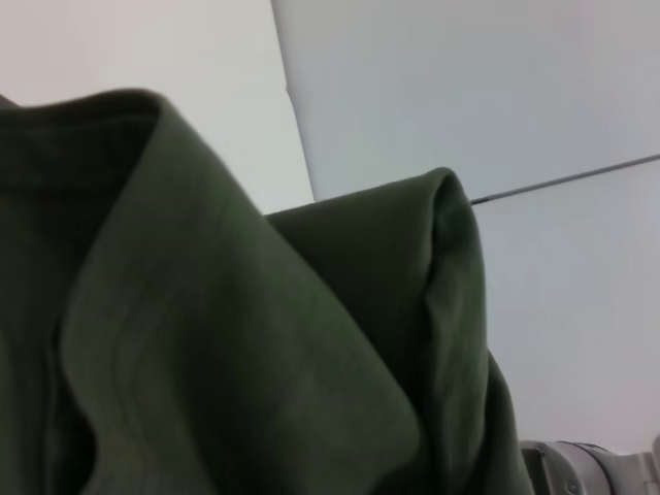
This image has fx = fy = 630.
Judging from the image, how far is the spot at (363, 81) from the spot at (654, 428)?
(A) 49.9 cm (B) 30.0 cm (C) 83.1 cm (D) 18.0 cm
A
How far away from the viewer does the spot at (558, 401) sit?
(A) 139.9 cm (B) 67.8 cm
B
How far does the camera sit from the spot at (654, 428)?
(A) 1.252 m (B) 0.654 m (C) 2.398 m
B
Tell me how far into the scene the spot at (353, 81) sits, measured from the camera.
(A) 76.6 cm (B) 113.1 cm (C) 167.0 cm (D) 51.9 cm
A
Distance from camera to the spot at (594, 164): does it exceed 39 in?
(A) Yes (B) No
B
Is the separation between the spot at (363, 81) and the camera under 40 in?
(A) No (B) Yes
B
